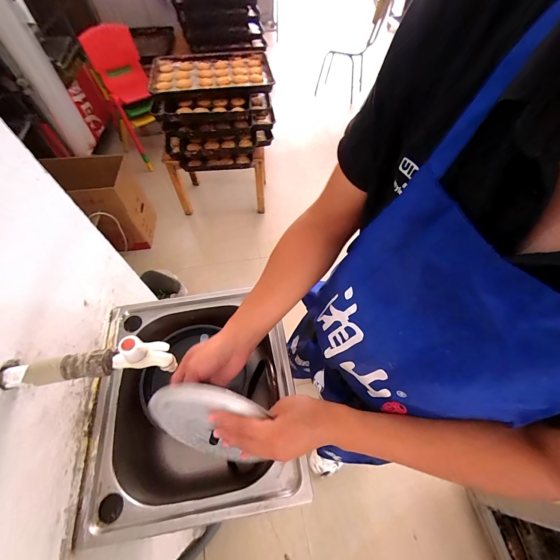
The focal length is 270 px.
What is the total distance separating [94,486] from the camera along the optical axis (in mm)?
448

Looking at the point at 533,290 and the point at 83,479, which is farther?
the point at 83,479

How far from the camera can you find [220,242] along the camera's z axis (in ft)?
5.489

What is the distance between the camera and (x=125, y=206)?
1429 millimetres

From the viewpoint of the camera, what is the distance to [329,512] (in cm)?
105.3

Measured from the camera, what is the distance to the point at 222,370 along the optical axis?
1.400ft

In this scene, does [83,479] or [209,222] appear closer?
[83,479]

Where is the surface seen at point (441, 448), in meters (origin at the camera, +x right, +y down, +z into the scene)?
(0.194, 0.201, 0.320)

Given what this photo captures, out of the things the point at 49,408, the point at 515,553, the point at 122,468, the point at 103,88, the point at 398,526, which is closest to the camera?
the point at 49,408

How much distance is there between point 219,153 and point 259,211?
1.709ft

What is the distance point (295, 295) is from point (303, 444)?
0.214 metres

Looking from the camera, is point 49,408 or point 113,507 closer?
point 49,408

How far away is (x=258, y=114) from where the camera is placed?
130.3 centimetres

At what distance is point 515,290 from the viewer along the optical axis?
7.94 inches

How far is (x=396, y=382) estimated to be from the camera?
340 millimetres

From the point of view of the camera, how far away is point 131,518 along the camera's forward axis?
0.433m

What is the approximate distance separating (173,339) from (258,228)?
1256 millimetres

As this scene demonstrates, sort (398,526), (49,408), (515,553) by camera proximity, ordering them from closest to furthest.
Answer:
(49,408) < (515,553) < (398,526)

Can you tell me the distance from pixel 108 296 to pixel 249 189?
5.761 ft

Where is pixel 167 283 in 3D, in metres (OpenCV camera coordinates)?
(-0.560, 0.020, 1.337)

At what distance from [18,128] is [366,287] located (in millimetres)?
1866

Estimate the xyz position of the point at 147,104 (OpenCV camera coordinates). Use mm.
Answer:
(-849, -1122, 1713)

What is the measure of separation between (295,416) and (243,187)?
6.621 ft
